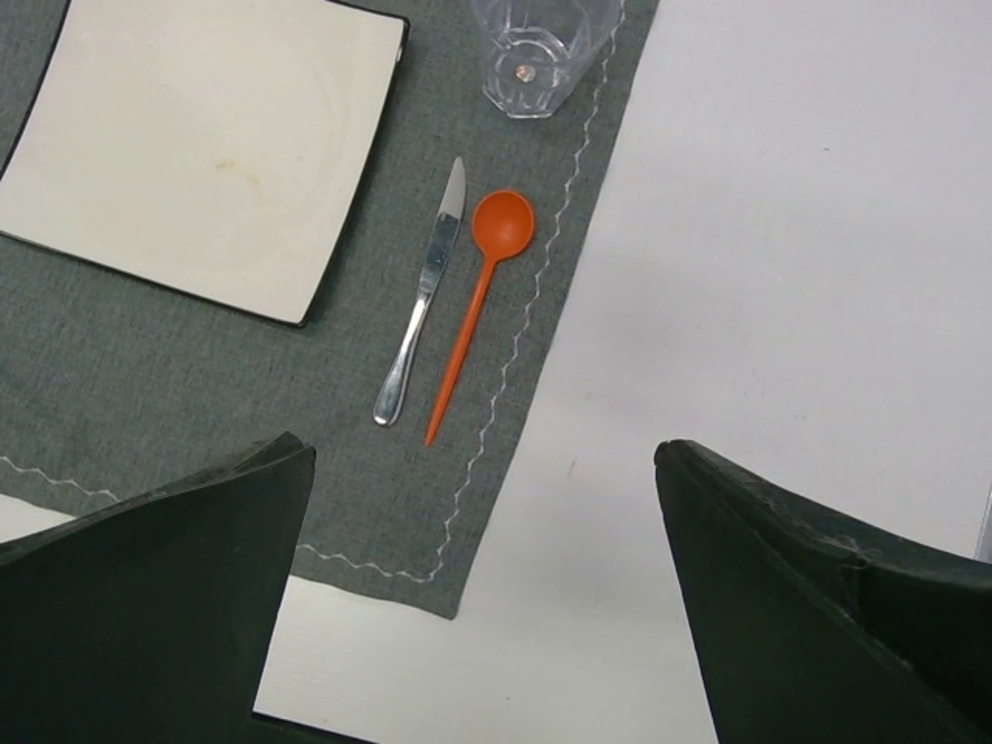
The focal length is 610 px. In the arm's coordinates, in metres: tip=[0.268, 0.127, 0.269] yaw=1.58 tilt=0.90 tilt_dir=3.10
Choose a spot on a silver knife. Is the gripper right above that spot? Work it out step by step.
Silver knife: at (450, 216)
Where the gripper would land: (463, 407)
Error right in the picture ~ -0.010 m
Error up in the picture ~ 0.128 m
Picture right, in the arm's axes = (cos(yaw), sin(yaw)) = (cos(1.58), sin(1.58)) = (-0.009, 1.000)
Picture up, in the arm's axes = (-sin(yaw), cos(yaw)) = (-1.000, -0.009)
Move = error right * picture right + error up * picture up = -0.010 * (-0.009, 1.000) + 0.128 * (-1.000, -0.009) = (-0.128, -0.011) m
New position = tip + move = (0.268, 0.127) + (-0.128, -0.011) = (0.140, 0.116) m
Length of the move = sqrt((-0.128)**2 + (-0.011)**2) = 0.128 m
Lined up (within 0.02 m)? 0.128 >= 0.02, so no
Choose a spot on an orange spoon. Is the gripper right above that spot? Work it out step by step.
Orange spoon: at (504, 216)
Where the gripper would land: (463, 407)
Error right in the picture ~ 0.026 m
Error up in the picture ~ 0.126 m
Picture right, in the arm's axes = (cos(yaw), sin(yaw)) = (cos(1.58), sin(1.58)) = (-0.009, 1.000)
Picture up, in the arm's axes = (-sin(yaw), cos(yaw)) = (-1.000, -0.009)
Move = error right * picture right + error up * picture up = 0.026 * (-0.009, 1.000) + 0.126 * (-1.000, -0.009) = (-0.126, 0.025) m
New position = tip + move = (0.268, 0.127) + (-0.126, 0.025) = (0.142, 0.152) m
Length of the move = sqrt((-0.126)**2 + 0.025**2) = 0.128 m
Lined up (within 0.02 m)? 0.128 >= 0.02, so no
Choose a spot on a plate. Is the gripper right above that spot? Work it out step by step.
Plate: at (191, 154)
Where the gripper would land: (463, 407)
Error right in the picture ~ -0.179 m
Error up in the picture ~ 0.164 m
Picture right, in the arm's axes = (cos(yaw), sin(yaw)) = (cos(1.58), sin(1.58)) = (-0.009, 1.000)
Picture up, in the arm's axes = (-sin(yaw), cos(yaw)) = (-1.000, -0.009)
Move = error right * picture right + error up * picture up = -0.179 * (-0.009, 1.000) + 0.164 * (-1.000, -0.009) = (-0.162, -0.180) m
New position = tip + move = (0.268, 0.127) + (-0.162, -0.180) = (0.106, -0.053) m
Length of the move = sqrt((-0.162)**2 + (-0.180)**2) = 0.242 m
Lined up (within 0.02 m)? 0.242 >= 0.02, so no
